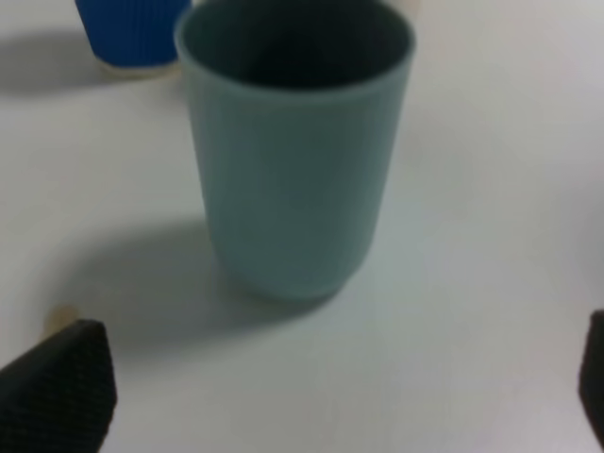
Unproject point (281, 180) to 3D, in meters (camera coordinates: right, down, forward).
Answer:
(-0.010, -0.019, 0.217)

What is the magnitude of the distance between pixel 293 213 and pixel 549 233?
16.9 centimetres

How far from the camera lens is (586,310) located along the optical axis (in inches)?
11.39

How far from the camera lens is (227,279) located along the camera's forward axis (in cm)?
29.5

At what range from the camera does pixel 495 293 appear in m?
0.295

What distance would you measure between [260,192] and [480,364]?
132mm

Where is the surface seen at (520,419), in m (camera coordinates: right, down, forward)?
(0.091, 0.081, 0.247)

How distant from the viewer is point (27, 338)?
0.260m

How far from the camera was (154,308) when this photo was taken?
0.278 metres

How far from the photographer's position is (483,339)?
0.903 feet

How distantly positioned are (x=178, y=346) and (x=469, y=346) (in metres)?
0.136

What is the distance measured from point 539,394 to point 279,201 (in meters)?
0.145

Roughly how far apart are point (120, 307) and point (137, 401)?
52mm

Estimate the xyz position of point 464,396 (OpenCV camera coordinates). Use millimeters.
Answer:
(69, 73, 254)

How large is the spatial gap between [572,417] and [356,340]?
98 millimetres

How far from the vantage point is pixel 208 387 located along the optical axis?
0.250m

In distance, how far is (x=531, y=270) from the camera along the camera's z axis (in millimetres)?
306

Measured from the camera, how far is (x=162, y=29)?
381mm
